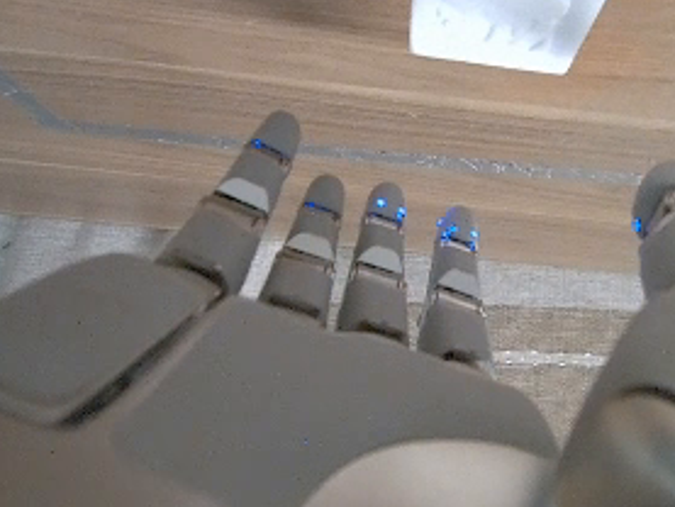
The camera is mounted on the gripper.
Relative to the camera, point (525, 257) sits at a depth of 55.7 centimetres.
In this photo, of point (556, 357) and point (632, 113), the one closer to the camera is point (632, 113).
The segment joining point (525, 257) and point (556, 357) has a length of 10.1 centimetres.
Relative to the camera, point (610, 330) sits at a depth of 55.4 centimetres.
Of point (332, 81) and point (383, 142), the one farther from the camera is point (383, 142).
